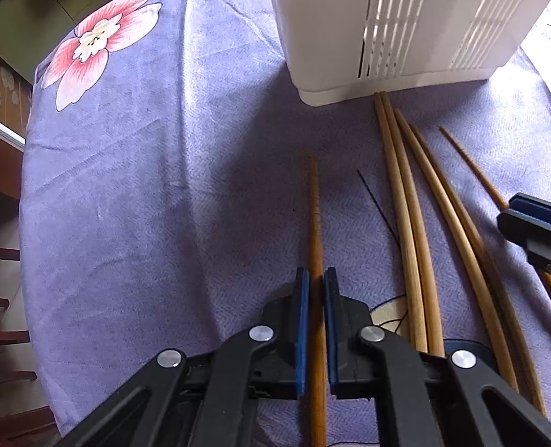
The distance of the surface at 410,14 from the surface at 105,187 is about 192 millimetres.
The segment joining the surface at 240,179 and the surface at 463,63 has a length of 139 millimetres.
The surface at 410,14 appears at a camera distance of 85 millimetres.
